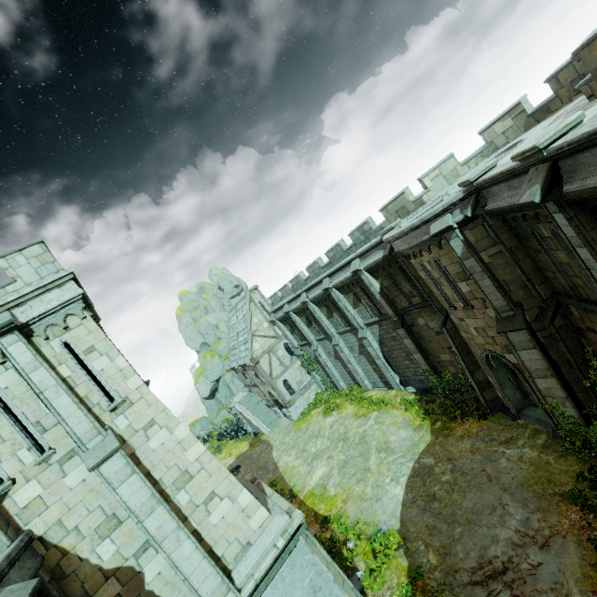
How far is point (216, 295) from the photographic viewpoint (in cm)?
5356

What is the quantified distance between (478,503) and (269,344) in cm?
2197

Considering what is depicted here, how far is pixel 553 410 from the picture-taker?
1088 centimetres

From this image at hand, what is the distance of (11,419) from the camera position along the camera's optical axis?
802 centimetres

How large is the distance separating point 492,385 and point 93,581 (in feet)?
54.7

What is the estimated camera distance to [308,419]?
28.2 m

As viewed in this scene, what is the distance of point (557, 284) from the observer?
371 inches

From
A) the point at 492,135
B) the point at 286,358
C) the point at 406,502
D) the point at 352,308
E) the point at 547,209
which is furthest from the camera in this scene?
the point at 286,358

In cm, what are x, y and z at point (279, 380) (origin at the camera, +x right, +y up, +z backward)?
(-195, -831, -3039)

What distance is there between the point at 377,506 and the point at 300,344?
692 inches

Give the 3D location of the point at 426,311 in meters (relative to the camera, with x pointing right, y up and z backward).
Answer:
(7.47, -0.73, -17.38)

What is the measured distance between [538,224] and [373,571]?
1412 centimetres

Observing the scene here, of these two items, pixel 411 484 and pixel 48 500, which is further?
pixel 411 484

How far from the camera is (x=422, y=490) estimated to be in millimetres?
13789

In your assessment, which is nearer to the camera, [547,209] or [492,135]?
[547,209]

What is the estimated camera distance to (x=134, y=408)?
9.20m

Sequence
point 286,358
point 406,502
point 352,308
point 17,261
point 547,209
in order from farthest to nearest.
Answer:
point 286,358 > point 352,308 > point 406,502 > point 17,261 > point 547,209

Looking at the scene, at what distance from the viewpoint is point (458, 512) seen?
12.0 m

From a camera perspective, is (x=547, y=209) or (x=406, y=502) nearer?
(x=547, y=209)

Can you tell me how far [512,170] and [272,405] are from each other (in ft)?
101

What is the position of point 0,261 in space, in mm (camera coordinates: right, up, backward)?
(-8565, 1059, -8578)

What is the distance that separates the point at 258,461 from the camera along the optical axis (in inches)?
1094

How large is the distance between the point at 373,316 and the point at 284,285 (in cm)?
1482
